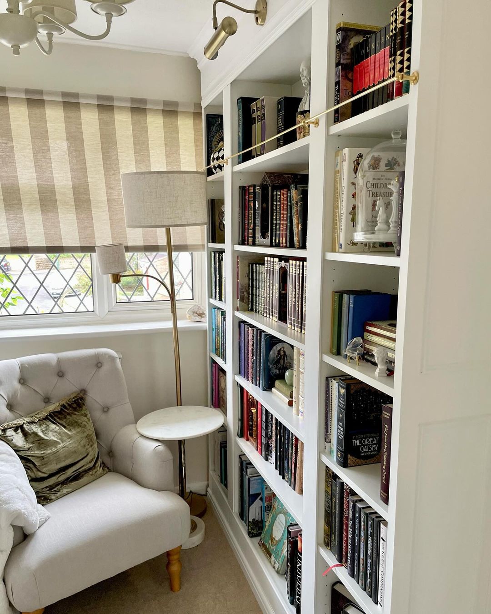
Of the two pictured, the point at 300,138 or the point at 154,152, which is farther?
the point at 154,152

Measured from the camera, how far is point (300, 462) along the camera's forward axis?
68.3 inches

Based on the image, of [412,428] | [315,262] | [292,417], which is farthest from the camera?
[292,417]

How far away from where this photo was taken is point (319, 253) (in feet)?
4.55

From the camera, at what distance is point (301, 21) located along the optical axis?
1.44 meters

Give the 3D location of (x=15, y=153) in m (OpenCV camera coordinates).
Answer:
(-1.16, -0.77, 2.39)

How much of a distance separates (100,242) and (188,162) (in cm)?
66

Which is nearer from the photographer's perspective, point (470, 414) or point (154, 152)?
point (470, 414)

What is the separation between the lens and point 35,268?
2.65 metres

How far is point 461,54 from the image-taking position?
3.31 feet

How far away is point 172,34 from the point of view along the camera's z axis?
229 cm

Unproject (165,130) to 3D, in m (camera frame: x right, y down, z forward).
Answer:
(-0.44, -0.96, 2.61)

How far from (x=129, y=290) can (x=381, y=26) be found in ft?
6.47

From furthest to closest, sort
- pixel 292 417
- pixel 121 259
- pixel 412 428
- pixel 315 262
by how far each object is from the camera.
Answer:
1. pixel 121 259
2. pixel 292 417
3. pixel 315 262
4. pixel 412 428

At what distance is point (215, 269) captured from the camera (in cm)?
256

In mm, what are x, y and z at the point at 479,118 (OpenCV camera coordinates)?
(512, -413, 1043)

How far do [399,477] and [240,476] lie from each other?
1351 millimetres

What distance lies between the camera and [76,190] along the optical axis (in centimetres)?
251

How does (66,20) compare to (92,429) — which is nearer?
(66,20)

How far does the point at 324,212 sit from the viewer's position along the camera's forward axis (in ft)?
4.43

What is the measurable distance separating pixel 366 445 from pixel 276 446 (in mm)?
640

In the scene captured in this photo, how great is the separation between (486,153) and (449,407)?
591 mm

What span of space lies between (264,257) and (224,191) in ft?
1.44
